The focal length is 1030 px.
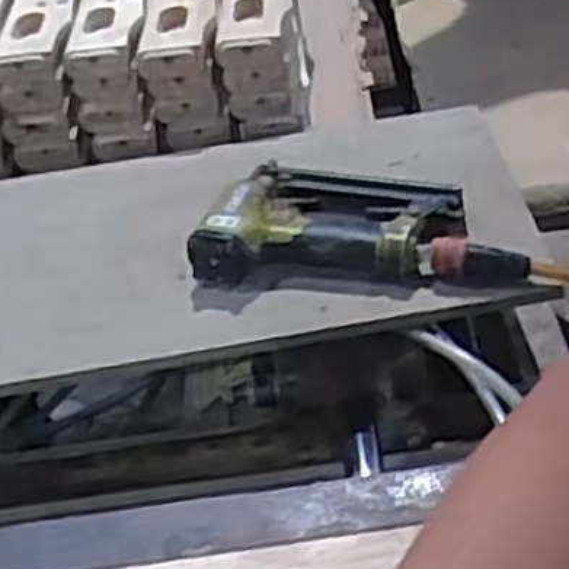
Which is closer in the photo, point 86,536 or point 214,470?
point 86,536

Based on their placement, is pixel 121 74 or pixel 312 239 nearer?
pixel 312 239

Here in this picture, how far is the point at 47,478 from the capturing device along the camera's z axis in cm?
84.1

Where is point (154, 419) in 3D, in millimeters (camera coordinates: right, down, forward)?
(-111, 116, 902)

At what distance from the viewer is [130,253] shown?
34.34 inches

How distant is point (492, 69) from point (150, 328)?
2.125 feet

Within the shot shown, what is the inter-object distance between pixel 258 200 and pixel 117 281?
134 millimetres

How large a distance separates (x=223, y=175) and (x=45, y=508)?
32.2 centimetres

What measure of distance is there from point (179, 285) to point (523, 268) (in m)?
0.269

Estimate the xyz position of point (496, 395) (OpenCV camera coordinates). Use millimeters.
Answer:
(153, 79, 733)

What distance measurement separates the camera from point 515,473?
1.312ft

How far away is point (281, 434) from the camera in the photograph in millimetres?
839

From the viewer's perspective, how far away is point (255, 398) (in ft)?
2.722

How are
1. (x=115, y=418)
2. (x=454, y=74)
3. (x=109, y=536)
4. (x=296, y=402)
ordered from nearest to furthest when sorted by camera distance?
(x=109, y=536), (x=296, y=402), (x=115, y=418), (x=454, y=74)

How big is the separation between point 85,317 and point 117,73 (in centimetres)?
28.1

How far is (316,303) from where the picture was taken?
783 millimetres

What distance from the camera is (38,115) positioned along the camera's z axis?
1.008 m

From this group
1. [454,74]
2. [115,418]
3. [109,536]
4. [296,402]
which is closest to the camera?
[109,536]

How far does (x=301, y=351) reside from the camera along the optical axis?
0.772m

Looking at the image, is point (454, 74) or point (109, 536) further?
point (454, 74)

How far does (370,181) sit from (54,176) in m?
0.294

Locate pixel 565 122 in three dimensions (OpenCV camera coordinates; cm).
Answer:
(31.5, -18.1, 112.5)

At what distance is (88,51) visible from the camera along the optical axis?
97.6cm
